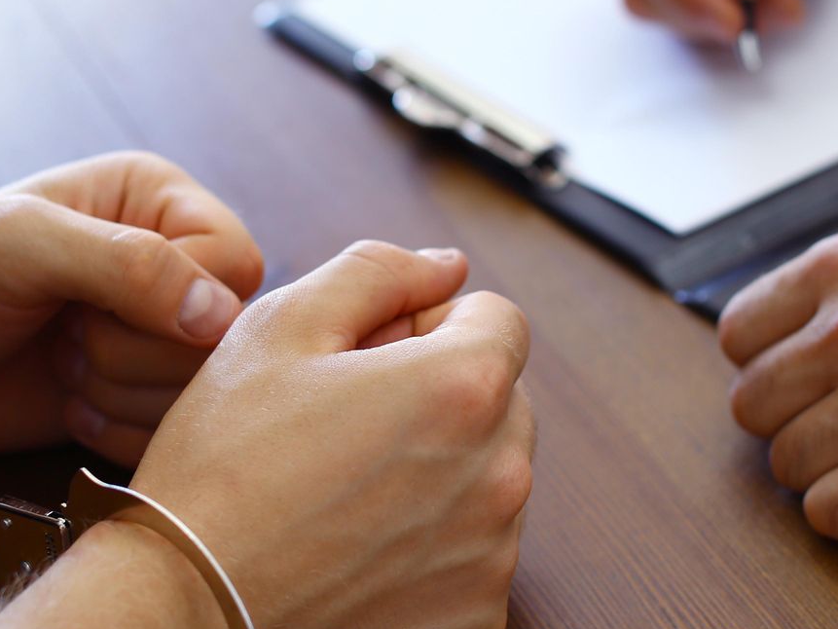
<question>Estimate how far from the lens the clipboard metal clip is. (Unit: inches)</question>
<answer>Roughly 24.1 inches</answer>
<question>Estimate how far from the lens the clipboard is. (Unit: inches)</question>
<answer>Roughly 23.2 inches</answer>
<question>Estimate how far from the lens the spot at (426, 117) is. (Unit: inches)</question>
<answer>Roughly 24.1 inches</answer>
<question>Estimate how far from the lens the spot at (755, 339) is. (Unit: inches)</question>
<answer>Roughly 20.7 inches</answer>
